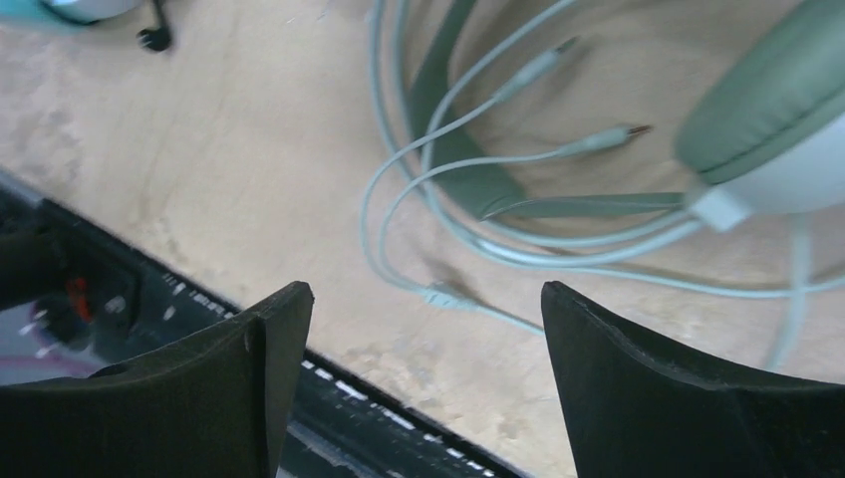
### From the wrist camera's view, if the gripper slides left, is it moving away from or toward the earcup?
away from

### From which side should air be blown at the teal headset to move it toward the photo's middle, right or left?
right

### With the camera turning leftward, would whatever is at the centre of the current view leave the shot earlier or later than the earcup?
later

### Suppose two copies of the teal headset slid sideways at the same speed in opposite directions. Which way, left or right, is the one that exits the photo last going?
left

